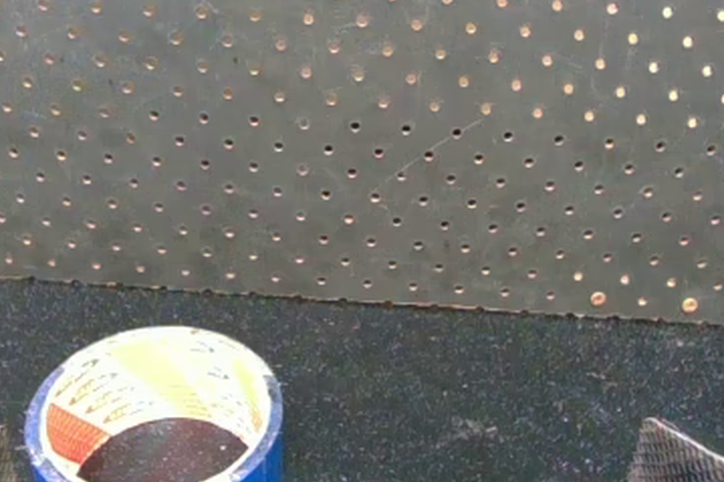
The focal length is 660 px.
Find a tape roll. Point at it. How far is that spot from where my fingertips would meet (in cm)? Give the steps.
Where the fingertips would meet: at (327, 433), depth ≈ 9.9 cm
Tape roll: at (160, 402), depth ≈ 29.4 cm
Forward = object depth - fingertip depth = 29.4 - 9.9 = 19.5 cm
Right of the fingertips ≈ -7.4 cm
Down from the fingertips ≈ 4.6 cm
Straight-line distance = √(forward² + right² + down²) = √(19.5² + (-7.4)² + 4.6²) = 21.4 cm
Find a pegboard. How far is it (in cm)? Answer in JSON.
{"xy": [567, 85], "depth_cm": 32.2}
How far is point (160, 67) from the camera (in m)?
0.329
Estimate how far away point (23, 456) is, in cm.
28.1
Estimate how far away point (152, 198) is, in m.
0.360
